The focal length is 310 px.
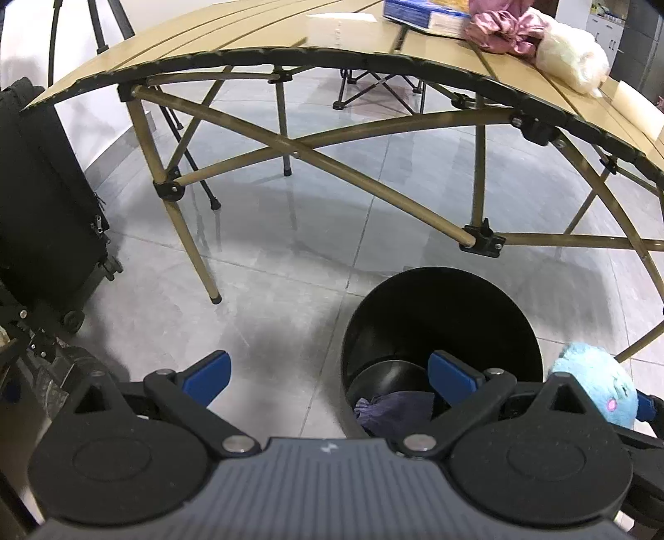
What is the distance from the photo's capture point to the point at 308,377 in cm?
52.6

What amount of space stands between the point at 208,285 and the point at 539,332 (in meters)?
0.703

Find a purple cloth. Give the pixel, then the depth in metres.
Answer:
[394,407], 0.471 metres

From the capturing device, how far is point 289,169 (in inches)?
32.00

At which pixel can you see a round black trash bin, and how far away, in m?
[440,307], 0.375 m

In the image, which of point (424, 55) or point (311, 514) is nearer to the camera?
point (311, 514)

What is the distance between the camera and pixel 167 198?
0.362 meters

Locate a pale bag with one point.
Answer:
(569, 54)

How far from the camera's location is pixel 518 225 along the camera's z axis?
0.740 m

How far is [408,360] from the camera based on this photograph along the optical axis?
52.7 cm

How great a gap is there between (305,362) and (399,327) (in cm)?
20.2

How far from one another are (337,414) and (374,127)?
44.0 centimetres

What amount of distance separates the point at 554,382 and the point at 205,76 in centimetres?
49.2

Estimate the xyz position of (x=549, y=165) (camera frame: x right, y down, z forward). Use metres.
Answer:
(0.859, -0.439, 0.936)

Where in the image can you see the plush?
(592, 386)

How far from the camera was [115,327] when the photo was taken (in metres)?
0.564

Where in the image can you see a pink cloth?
(502, 30)

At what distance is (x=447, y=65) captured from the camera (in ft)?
0.430

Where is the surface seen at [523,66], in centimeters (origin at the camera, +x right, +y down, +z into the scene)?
(15.3, -16.7, 16.7)

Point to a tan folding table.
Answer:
[249,36]

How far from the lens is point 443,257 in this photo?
0.674m

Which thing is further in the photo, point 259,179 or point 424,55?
point 259,179

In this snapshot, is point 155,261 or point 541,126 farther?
point 155,261
